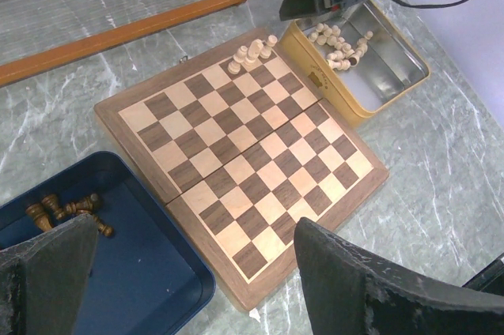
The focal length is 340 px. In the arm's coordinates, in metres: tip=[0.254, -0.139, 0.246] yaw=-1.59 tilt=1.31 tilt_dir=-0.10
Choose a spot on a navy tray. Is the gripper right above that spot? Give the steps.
Navy tray: pixel (151, 284)
Going straight down, the gripper lands at: (141, 283)
Gap right in the image ≈ 0.010 m
Gap up in the image ≈ 0.000 m
Image right, in the arm's axes = (cos(yaw), sin(yaw)) = (cos(-1.59), sin(-1.59)) = (-0.019, -1.000)
Image up, in the arm's axes = (-sin(yaw), cos(yaw)) = (1.000, -0.019)
Move = gap right × image right + gap up × image up = 0.010 × (-0.019, -1.000) + 0.000 × (1.000, -0.019) = (0.000, -0.010) m
New position = tip + move = (0.254, -0.139) + (0.000, -0.010) = (0.254, -0.149) m
Length of the move = √(0.000² + (-0.010)²) = 0.010 m
Lined up (within 0.02 m)? 0.010 < 0.02, so yes
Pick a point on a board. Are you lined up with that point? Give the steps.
Board: pixel (252, 159)
Going straight down, the gripper lands at: (141, 283)
Gap right in the image ≈ 0.120 m
Gap up in the image ≈ 0.151 m
Image right, in the arm's axes = (cos(yaw), sin(yaw)) = (cos(-1.59), sin(-1.59)) = (-0.019, -1.000)
Image up, in the arm's axes = (-sin(yaw), cos(yaw)) = (1.000, -0.019)
Move = gap right × image right + gap up × image up = 0.120 × (-0.019, -1.000) + 0.151 × (1.000, -0.019) = (0.149, -0.123) m
New position = tip + move = (0.254, -0.139) + (0.149, -0.123) = (0.403, -0.262) m
Length of the move = √(0.149² + (-0.123)²) = 0.193 m
Lined up (within 0.02 m)? 0.193 ≥ 0.02, so no
